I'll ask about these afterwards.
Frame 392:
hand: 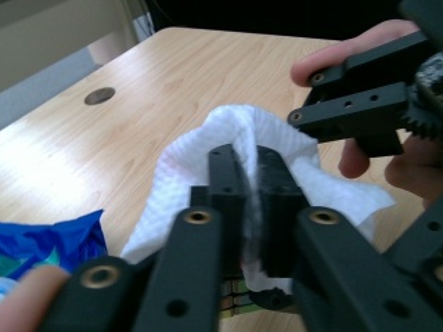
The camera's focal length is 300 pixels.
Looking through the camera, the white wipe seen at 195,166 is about 0.109 m away.
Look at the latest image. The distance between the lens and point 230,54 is 0.473 m.
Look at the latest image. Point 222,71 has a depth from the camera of 0.439 m.
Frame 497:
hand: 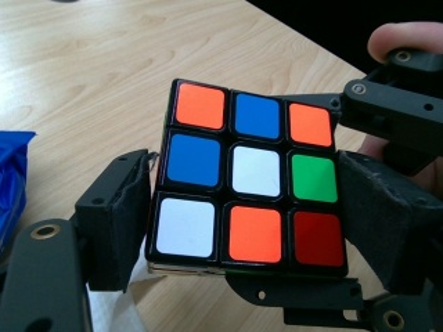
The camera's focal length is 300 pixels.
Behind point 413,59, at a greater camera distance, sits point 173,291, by 0.070 m.
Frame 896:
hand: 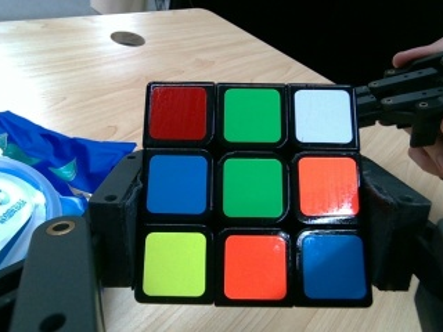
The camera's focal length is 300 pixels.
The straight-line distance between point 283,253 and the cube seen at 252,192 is 0.018 m.
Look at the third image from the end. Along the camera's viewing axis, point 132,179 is 0.305 m out.
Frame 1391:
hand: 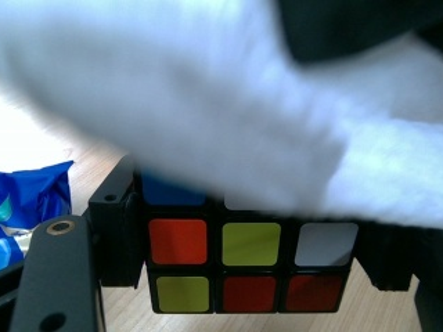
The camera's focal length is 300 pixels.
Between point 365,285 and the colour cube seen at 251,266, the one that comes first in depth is the colour cube seen at 251,266.
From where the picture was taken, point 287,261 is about 0.086 m away.
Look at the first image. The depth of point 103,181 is 0.309 m.
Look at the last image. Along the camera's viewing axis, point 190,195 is 0.080 m out.
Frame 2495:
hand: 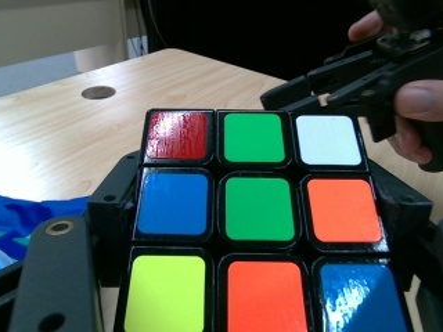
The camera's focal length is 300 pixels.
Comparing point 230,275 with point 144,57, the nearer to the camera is point 230,275.
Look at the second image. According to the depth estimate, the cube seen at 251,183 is 0.085 m from the camera.
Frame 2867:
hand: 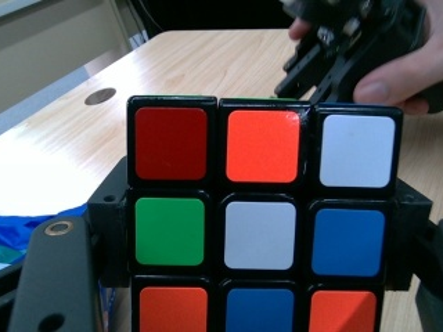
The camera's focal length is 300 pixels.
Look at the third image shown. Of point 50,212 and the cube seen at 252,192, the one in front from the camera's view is the cube seen at 252,192.
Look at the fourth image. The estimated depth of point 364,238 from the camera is 0.081 m.
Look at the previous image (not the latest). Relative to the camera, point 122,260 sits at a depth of 0.075 m.
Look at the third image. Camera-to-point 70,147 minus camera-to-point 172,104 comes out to 0.124 m.
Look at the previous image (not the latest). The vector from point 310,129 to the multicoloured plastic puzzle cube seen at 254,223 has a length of 0.034 m.
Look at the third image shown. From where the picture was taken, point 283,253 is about 0.080 m away.
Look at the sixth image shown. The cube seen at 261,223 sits 0.071 m from the camera.
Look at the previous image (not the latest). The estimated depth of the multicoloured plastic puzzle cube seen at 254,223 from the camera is 0.076 m.
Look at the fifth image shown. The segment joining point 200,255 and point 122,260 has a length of 0.020 m.
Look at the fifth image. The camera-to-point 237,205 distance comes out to 0.078 m.
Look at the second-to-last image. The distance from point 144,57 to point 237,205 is 0.574 m.
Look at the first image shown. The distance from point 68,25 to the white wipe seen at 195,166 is 1.729 m.
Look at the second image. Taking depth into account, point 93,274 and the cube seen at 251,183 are 0.047 m apart.
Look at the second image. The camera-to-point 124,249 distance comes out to 0.073 m.
